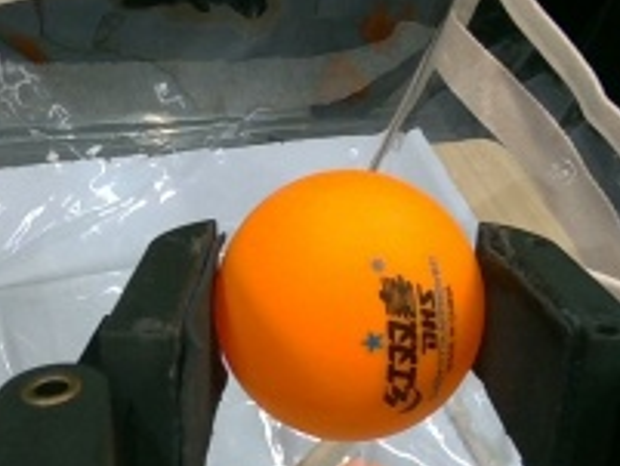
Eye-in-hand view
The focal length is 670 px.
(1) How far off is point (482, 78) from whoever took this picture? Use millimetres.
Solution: Somewhere near 297 millimetres.
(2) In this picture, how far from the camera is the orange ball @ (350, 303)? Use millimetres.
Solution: Roughly 79 millimetres.
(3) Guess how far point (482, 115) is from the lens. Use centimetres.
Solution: About 30.3 centimetres.
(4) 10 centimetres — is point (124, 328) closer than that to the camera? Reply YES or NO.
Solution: YES
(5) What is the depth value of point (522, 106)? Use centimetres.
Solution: Around 28.2 centimetres.
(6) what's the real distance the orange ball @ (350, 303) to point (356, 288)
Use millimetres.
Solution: approx 2 millimetres
